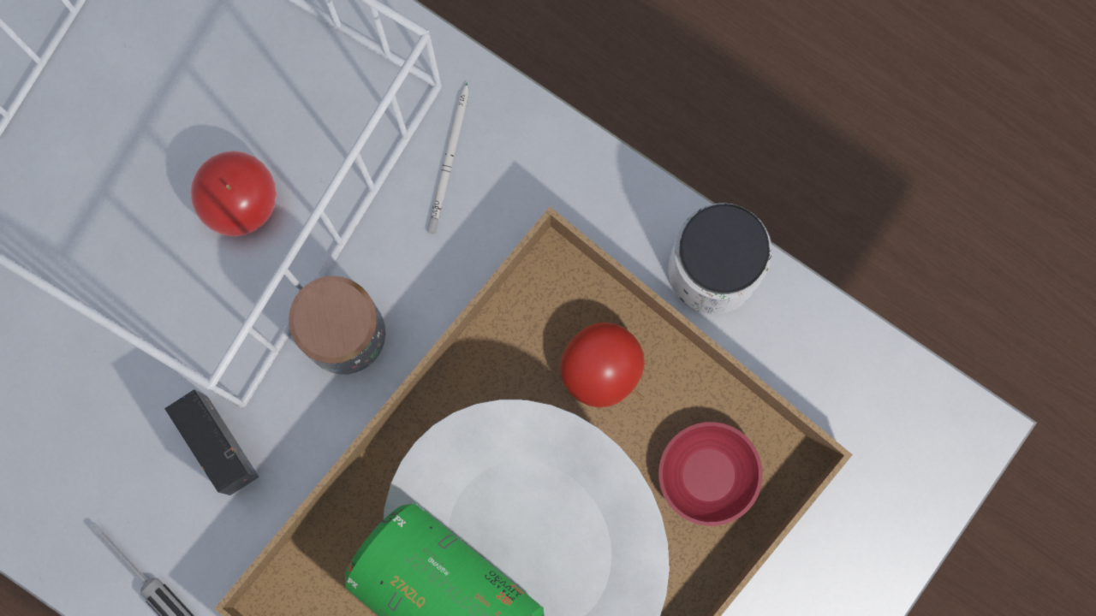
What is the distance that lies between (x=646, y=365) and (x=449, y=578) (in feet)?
0.850

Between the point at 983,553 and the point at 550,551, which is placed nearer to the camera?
the point at 550,551

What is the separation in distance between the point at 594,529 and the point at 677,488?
0.112m

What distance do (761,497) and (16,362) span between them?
23.58 inches

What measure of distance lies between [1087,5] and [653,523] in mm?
1074

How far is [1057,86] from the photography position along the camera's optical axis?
9.459ft

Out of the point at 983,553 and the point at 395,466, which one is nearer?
the point at 395,466

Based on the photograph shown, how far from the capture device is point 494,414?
2.092m

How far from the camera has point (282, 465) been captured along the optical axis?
2190 millimetres

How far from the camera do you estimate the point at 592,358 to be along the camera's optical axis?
212.9cm

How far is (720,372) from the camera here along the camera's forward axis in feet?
7.196

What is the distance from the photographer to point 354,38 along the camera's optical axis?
7.272ft

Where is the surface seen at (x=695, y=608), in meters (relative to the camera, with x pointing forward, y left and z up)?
(2.175, -0.116, -0.236)

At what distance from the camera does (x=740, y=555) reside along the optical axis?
85.79 inches

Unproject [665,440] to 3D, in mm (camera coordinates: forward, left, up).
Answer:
(2188, -93, -104)

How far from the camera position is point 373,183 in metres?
2.205

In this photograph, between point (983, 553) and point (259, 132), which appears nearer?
point (259, 132)
